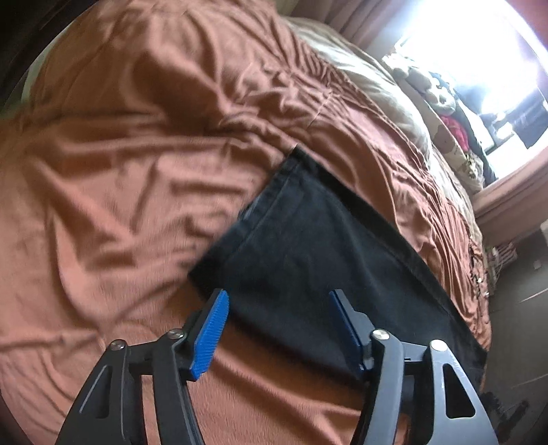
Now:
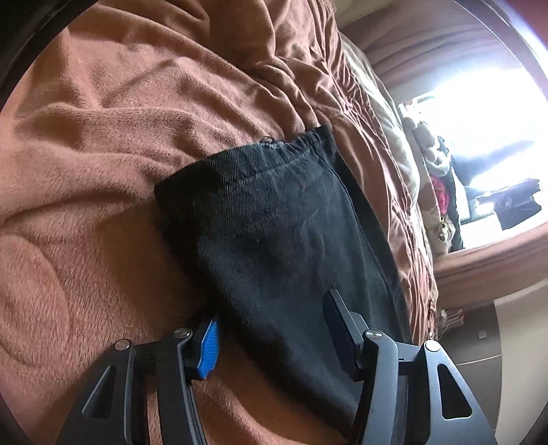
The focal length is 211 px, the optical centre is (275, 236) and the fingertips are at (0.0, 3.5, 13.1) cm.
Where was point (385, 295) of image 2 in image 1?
[399, 269]
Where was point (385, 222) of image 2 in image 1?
[387, 202]
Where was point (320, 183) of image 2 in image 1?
[297, 215]
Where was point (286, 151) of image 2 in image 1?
[263, 202]
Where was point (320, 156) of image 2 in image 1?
[300, 178]
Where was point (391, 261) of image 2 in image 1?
[398, 238]
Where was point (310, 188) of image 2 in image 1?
[287, 225]
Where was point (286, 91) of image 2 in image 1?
[254, 132]
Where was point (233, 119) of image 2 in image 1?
[219, 191]
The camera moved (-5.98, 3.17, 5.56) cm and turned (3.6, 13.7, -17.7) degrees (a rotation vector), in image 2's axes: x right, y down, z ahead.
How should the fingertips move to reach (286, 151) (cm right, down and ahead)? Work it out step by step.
In image 1: (263, 202)
Lens distortion: small
Without the rotation = (263, 202) rotated by (-3.6, -13.7, 17.7) degrees = (221, 204)
Disparity in x = 221 - 286 = -65 px
Pixels from centre = 221 - 275 = -54 px
Depth = (focal length * move right - pixels from centre * move ahead) / disparity = (211 * (-5.98) - (-54) * 5.56) / (-65) = (-1261.78 - (-300.24)) / (-65) = -961.54 / (-65) = 14.8 cm
Right of the camera: about 0.8 cm
Down from the camera: about -6.3 cm
From the fingertips = (right, down, depth) - fingertips = (0.8, -6.3, 14.8) - (0.0, 3.5, 13.1) = (0.8, -9.8, 1.7) cm
Is that point where the fingertips would close? no
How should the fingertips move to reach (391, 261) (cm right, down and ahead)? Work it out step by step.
In image 1: (398, 238)
Lens distortion: large, but it has little effect on this depth
Without the rotation = (398, 238) rotated by (-3.6, -13.7, 17.7) degrees = (331, 277)
Disparity in x = 331 - 391 = -60 px
Pixels from centre = 331 - 275 = 56 px
Depth = (focal length * move right - pixels from centre * move ahead) / disparity = (211 * (-5.98) - 56 * 5.56) / (-60) = (-1261.78 - 311.36) / (-60) = -1573.14 / (-60) = 26.2 cm
Right of the camera: about 16.2 cm
Down from the camera: about 3.4 cm
From the fingertips = (right, down, depth) - fingertips = (16.2, 3.4, 26.2) - (0.0, 3.5, 13.1) = (16.2, -0.1, 13.1) cm
Is that point where the fingertips would close? no
